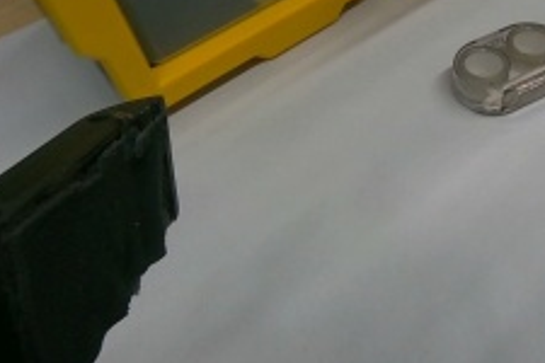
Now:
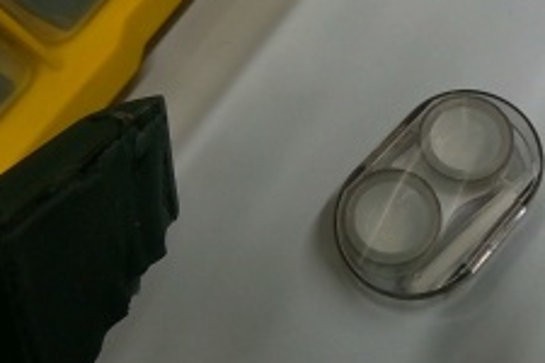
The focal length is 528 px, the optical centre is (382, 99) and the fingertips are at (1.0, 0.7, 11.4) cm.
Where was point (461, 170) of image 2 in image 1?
[524, 53]
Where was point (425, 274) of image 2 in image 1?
[494, 88]
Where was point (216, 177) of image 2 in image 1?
[390, 47]
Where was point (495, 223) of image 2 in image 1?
[536, 78]
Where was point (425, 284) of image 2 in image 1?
[494, 98]
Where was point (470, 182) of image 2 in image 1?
[527, 58]
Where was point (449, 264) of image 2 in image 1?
[507, 87]
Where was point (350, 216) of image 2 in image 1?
[462, 59]
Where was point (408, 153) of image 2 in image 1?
[499, 42]
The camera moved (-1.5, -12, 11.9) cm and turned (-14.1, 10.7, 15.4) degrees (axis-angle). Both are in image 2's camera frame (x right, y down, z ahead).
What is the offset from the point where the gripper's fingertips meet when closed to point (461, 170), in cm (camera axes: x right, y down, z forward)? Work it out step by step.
Same point in image 1: (524, 53)
Lens distortion: small
Without the rotation = (524, 53) rotated by (14.1, -10.7, -15.4) degrees = (393, -104)
Disparity in y = -104 - 170 = -274 px
Pixels from centre = -104 - 99 = -203 px
Depth = (focal length * move down - pixels from centre * move ahead) / disparity = (528 * (-12) - (-203) * 11.9) / (-274) = (-6336 - (-2415.7)) / (-274) = -3920.3 / (-274) = 14.3 cm
Right of the camera = (x - centre x) * depth / focal length = (461 - 382) * 14.3 / 528 = 2.1 cm
Down from the camera = (y - centre y) * depth / focal length = (170 - 99) * 14.3 / 528 = 1.9 cm
From the fingertips = (right, down, depth) - fingertips = (2.1, 1.9, 14.3) - (1.0, 0.7, 11.4) = (1.1, 1.2, 2.9) cm
Between the fingers? no
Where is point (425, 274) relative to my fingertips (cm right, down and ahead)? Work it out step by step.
Same point in image 1: (494, 88)
Lens distortion: small
Without the rotation = (494, 88) rotated by (14.1, -10.7, -15.4) degrees = (372, -60)
Disparity in y = -60 - 274 = -334 px
Pixels from centre = -60 - 99 = -159 px
Depth = (focal length * move down - pixels from centre * move ahead) / disparity = (528 * (-12) - (-159) * 11.9) / (-334) = (-6336 - (-1892.1)) / (-334) = -4443.9 / (-334) = 13.3 cm
Right of the camera = (x - centre x) * depth / focal length = (425 - 382) * 13.3 / 528 = 1.1 cm
Down from the camera = (y - centre y) * depth / focal length = (274 - 99) * 13.3 / 528 = 4.4 cm
From the fingertips = (right, down, depth) - fingertips = (1.1, 4.4, 13.3) - (1.0, 0.7, 11.4) = (0.1, 3.7, 1.9) cm
Between the fingers? no
